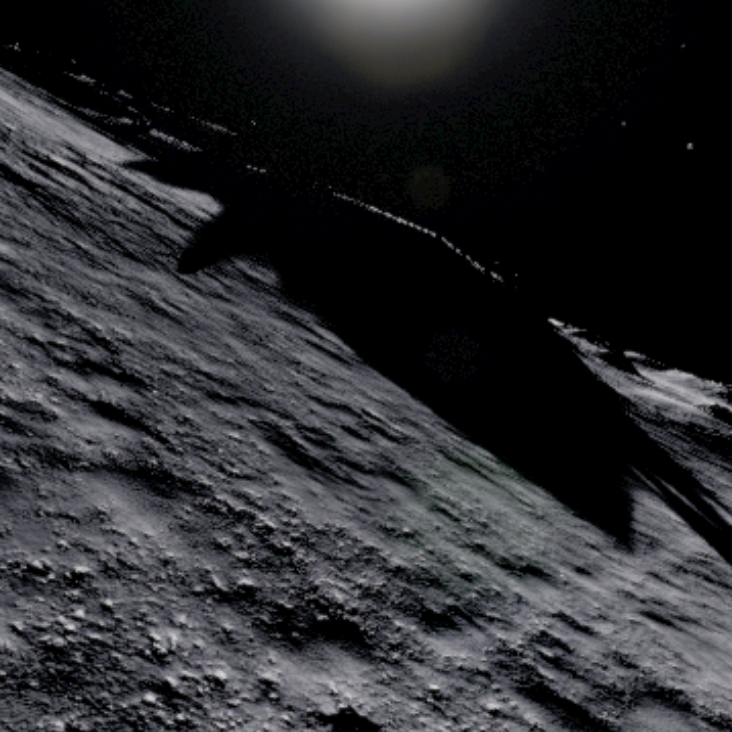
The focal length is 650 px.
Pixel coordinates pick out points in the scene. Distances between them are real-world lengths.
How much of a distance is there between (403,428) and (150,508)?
656cm

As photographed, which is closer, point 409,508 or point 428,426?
point 409,508

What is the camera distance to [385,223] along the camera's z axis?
34.6m

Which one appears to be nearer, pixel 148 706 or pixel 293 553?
pixel 148 706

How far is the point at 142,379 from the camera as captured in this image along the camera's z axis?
8.60 meters

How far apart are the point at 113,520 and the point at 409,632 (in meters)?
2.79

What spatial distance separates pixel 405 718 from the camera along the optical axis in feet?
17.6

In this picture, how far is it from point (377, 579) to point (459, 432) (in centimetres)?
724

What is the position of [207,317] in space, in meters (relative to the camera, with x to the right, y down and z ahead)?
(-2.80, -0.97, 12.32)

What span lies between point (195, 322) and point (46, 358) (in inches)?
158

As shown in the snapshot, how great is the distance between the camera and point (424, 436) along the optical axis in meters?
12.5

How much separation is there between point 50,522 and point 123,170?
65.9 feet

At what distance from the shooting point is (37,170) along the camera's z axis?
1618cm

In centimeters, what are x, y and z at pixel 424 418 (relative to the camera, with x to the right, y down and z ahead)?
(127, 96, 1362)

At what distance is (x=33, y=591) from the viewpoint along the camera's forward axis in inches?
190

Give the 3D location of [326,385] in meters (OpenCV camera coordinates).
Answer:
(-0.65, 0.26, 12.25)

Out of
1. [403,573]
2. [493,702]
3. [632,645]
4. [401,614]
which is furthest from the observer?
[632,645]

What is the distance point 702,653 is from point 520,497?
3.64 meters

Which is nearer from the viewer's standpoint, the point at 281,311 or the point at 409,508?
the point at 409,508

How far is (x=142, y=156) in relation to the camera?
29.4 meters

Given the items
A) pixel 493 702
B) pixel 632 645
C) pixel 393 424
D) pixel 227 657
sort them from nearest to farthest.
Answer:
pixel 227 657 < pixel 493 702 < pixel 632 645 < pixel 393 424

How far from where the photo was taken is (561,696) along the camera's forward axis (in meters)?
6.61

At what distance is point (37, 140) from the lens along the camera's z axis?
65.6ft
